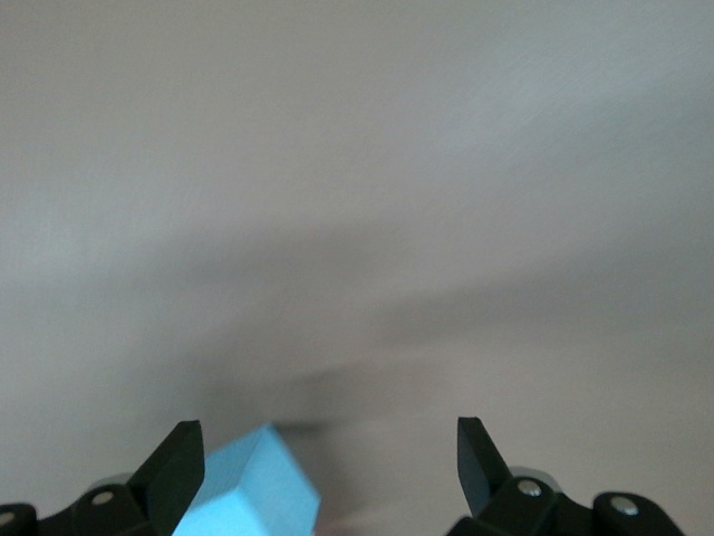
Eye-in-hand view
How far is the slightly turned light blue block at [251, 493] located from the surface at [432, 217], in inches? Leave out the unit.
6.8

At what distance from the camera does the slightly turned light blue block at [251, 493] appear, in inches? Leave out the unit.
8.7

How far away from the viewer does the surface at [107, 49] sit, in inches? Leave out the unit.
9.0

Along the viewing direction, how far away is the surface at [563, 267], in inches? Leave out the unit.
9.3

